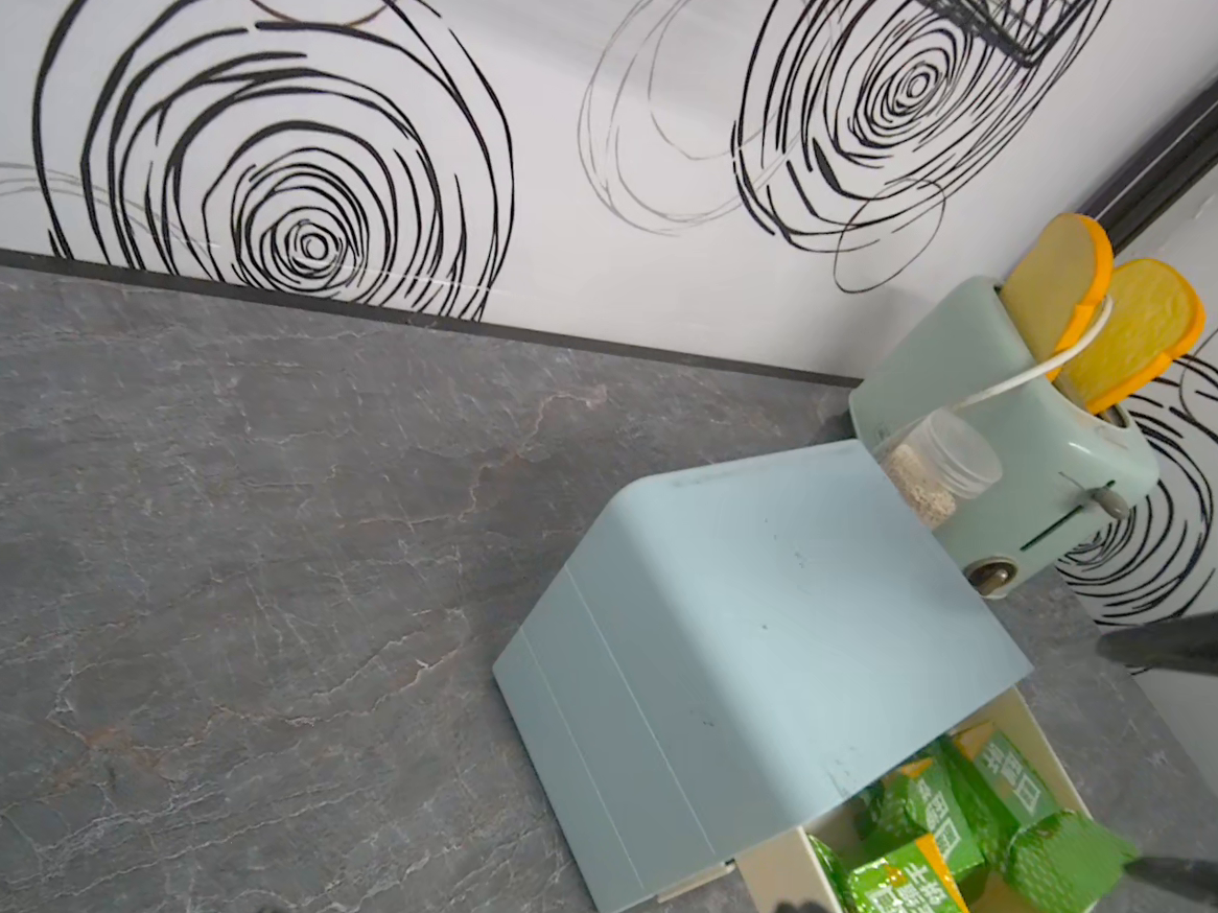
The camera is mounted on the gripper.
A ruler laid along the small pale-blue boxy chest near (766, 640) would read about 22 cm.
From the lens, the small pale-blue boxy chest near (766, 640) is about 26 cm away.
